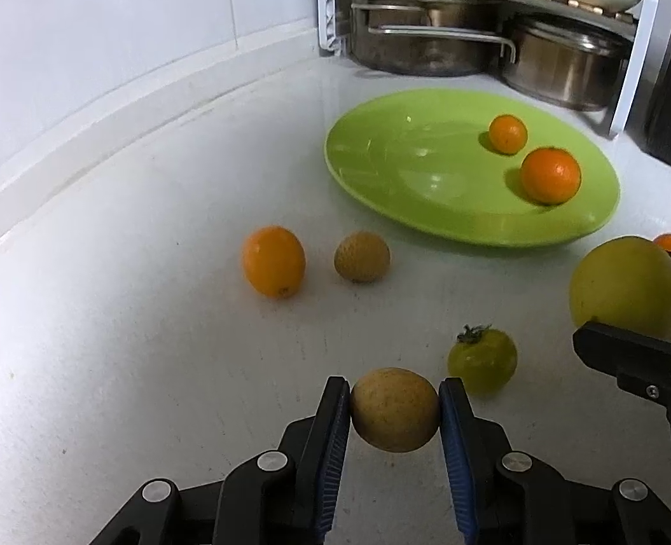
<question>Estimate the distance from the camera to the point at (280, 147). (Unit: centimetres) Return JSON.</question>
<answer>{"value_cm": 31.5}</answer>
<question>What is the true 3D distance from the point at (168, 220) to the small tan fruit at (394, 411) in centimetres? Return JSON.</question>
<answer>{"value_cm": 22.1}</answer>
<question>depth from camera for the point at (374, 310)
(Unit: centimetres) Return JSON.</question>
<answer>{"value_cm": 19.1}</answer>
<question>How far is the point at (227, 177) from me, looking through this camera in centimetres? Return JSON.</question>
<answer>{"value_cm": 29.0}</answer>
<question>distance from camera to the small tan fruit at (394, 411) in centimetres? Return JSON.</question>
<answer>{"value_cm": 10.2}</answer>
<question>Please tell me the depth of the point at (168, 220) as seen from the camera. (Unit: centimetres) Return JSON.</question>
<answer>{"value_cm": 26.0}</answer>
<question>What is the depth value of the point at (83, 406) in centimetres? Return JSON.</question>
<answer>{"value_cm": 16.5}</answer>
